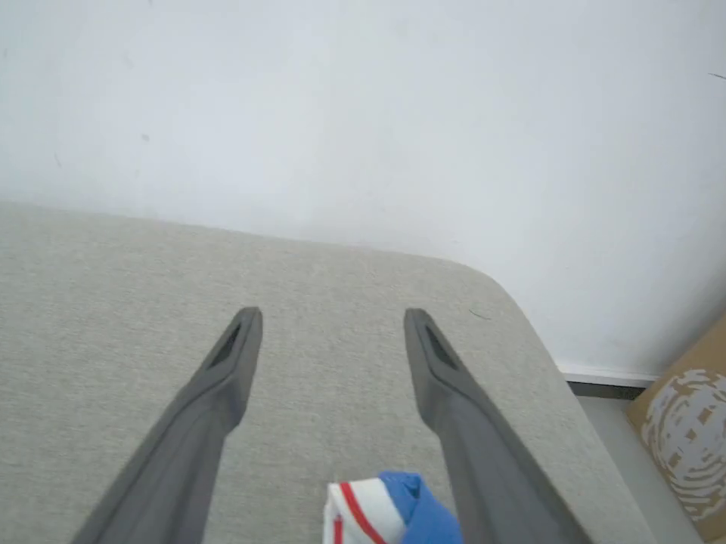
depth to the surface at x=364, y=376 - 0.26 m
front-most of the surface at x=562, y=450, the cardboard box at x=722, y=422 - the surface at x=562, y=450
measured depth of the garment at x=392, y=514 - 0.15 m
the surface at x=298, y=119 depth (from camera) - 0.45 m
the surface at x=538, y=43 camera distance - 0.42 m
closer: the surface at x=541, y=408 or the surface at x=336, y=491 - the surface at x=336, y=491
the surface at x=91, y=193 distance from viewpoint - 0.50 m
